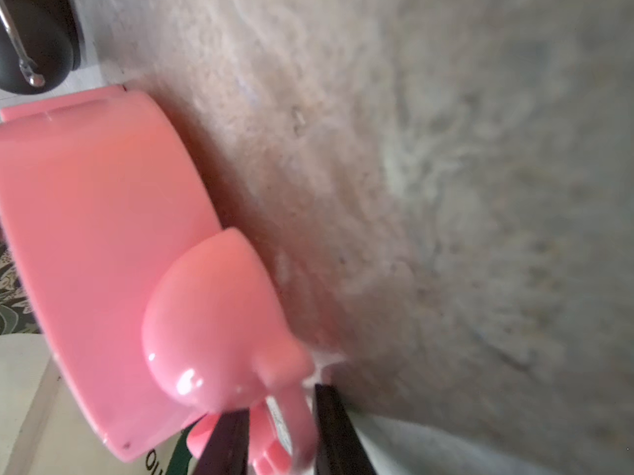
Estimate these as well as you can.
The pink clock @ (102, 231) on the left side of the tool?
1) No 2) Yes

2

